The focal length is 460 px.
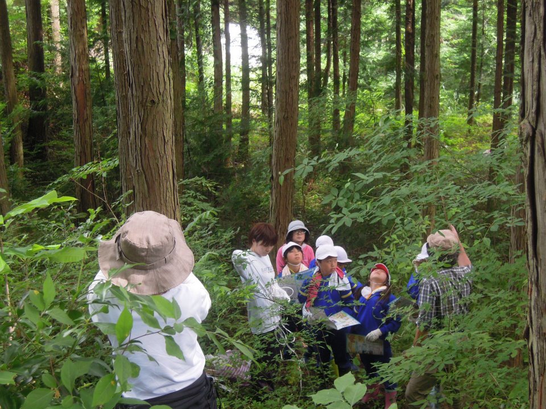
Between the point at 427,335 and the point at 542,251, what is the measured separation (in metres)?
2.96

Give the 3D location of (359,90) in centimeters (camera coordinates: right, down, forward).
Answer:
(288, -381, 1512)

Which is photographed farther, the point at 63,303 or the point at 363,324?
the point at 363,324

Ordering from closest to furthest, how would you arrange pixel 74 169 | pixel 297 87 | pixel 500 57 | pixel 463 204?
pixel 463 204 < pixel 74 169 < pixel 297 87 < pixel 500 57

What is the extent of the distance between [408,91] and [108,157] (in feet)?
32.6

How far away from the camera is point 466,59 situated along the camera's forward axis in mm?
19250

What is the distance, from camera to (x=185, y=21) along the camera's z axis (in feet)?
52.6

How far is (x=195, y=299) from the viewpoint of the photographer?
237 centimetres

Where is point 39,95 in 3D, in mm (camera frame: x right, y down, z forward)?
(-8118, -3787, 15836)

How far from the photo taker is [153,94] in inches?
146

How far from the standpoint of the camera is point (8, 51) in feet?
38.3

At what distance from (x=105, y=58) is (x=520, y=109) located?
1587 centimetres

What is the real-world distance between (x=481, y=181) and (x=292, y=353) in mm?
2395

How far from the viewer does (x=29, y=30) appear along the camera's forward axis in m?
14.9

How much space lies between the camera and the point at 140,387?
7.56 feet

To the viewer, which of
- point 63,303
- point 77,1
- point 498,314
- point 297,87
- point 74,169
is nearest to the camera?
point 63,303

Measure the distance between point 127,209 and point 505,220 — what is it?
312 cm

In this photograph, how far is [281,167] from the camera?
7.71 metres

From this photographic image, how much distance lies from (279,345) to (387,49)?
1525 centimetres

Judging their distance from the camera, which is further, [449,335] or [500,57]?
[500,57]

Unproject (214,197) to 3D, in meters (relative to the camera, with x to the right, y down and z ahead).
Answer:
(-1.76, -0.21, 13.74)

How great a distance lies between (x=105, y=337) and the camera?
312 centimetres

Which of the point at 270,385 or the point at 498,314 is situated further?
the point at 270,385
